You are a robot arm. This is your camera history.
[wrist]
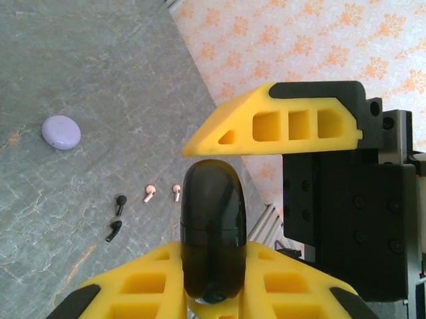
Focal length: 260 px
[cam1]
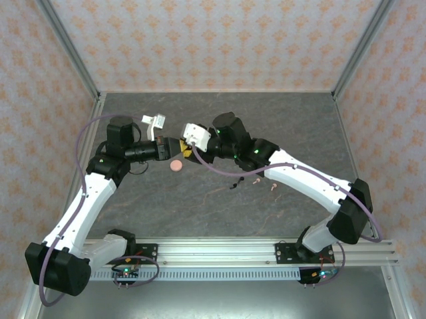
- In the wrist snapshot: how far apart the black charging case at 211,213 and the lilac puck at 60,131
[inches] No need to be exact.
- about 14 in
